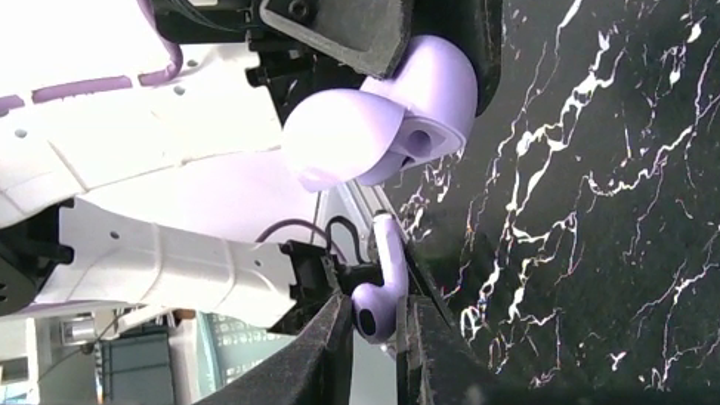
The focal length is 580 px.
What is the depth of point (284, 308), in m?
0.508
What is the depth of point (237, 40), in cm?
30.1
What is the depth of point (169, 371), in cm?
266.3
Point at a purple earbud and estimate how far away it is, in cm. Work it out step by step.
Pixel: (376, 302)
Opposite edges: (366, 339), (398, 230)
Apparent size = √((398 − 366)² + (339 − 230)²) = 114 px
Physical size ≈ 2.9 cm
Distance = focal length × physical size ÷ apparent size = 580 × 2.9 ÷ 114 = 14.8 cm
